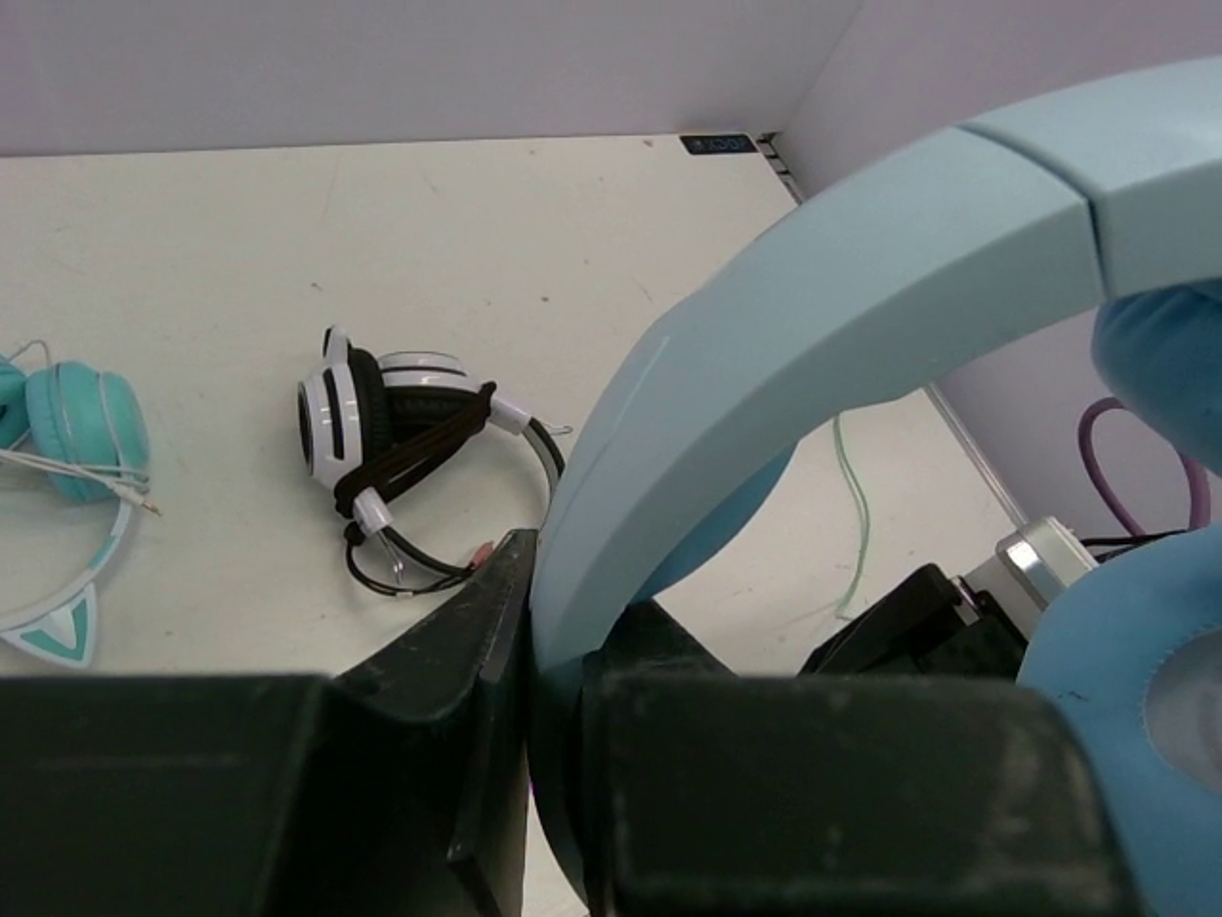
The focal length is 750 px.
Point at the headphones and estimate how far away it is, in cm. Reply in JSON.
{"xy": [384, 421], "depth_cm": 50.2}
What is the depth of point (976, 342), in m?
0.064
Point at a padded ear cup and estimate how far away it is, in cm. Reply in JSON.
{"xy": [367, 377], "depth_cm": 50.3}
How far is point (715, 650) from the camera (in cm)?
59.9
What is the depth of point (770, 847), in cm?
3.0
